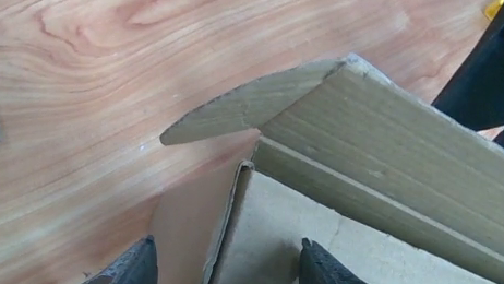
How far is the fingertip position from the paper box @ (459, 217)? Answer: 8.1 centimeters
